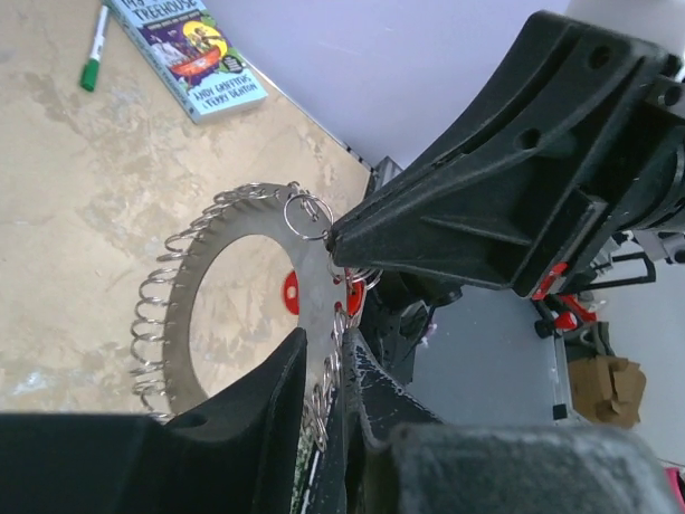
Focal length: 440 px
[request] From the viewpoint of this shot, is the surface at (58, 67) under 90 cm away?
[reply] yes
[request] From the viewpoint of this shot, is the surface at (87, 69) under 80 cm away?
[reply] yes
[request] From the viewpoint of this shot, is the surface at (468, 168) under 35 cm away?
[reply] yes
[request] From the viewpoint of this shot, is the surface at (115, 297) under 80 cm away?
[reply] yes
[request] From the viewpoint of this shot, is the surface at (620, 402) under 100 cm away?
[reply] no
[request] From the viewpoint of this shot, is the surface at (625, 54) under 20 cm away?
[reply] yes
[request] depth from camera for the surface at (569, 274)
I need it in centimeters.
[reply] 18.0 cm
